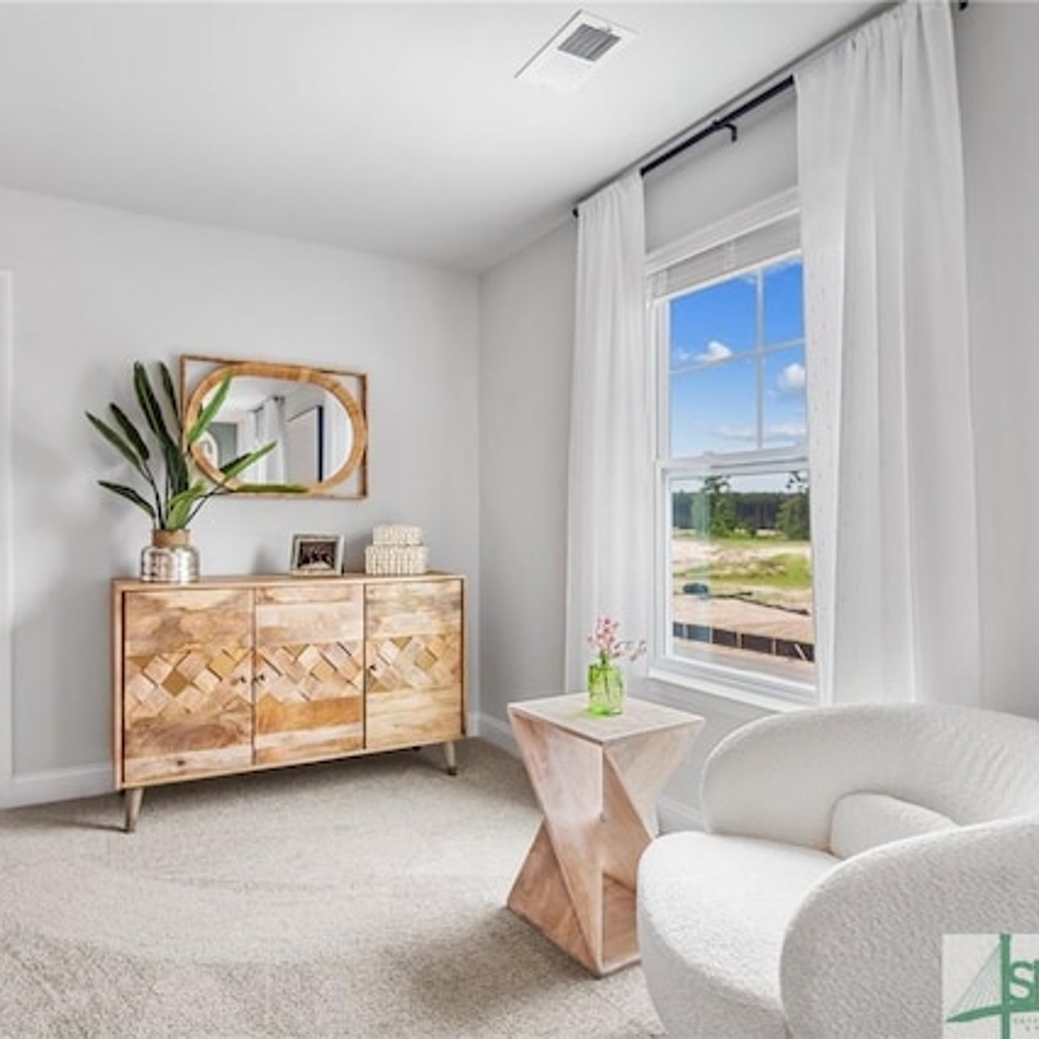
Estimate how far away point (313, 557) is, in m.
3.416
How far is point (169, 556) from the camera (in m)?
2.945
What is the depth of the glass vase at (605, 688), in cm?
209.8
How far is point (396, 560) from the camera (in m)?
3.404
